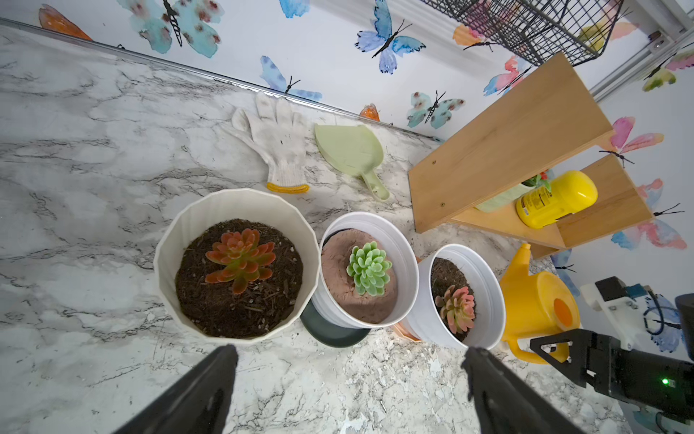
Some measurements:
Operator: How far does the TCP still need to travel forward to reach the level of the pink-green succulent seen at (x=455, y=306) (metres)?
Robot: ~0.181 m.
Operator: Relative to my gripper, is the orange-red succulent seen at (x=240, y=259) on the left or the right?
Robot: Left.
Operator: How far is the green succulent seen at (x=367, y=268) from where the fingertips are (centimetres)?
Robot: ~19.1 cm.
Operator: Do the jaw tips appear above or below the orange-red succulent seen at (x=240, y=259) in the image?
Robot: Below.
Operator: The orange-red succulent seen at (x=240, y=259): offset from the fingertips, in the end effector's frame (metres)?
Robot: Left 0.108 m, down 0.051 m and forward 0.135 m.
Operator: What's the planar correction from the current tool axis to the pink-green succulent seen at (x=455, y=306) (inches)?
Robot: Right 5.6 in and down 6.1 in.
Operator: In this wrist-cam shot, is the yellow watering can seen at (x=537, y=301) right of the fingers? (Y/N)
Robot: Y.
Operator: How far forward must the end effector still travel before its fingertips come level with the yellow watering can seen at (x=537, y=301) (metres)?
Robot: ~0.215 m.
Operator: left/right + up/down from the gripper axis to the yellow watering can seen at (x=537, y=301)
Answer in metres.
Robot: Right 0.283 m and down 0.179 m.
